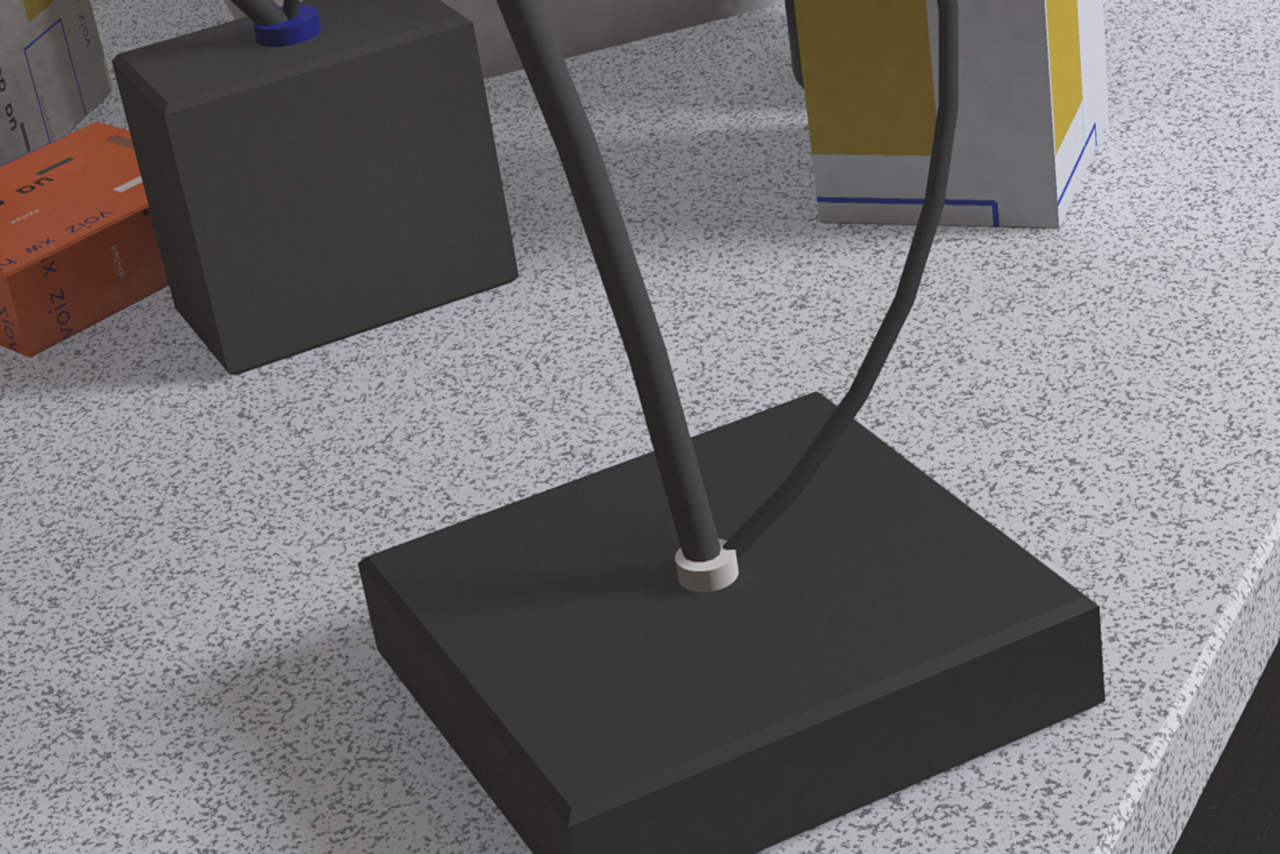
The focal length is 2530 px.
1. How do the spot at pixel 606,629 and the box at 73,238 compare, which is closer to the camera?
spot at pixel 606,629
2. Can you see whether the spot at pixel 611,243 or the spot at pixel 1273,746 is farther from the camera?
spot at pixel 1273,746
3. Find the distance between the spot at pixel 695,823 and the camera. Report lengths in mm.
463
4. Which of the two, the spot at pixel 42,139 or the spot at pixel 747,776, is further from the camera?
spot at pixel 42,139
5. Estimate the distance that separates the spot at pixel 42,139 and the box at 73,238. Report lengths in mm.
142
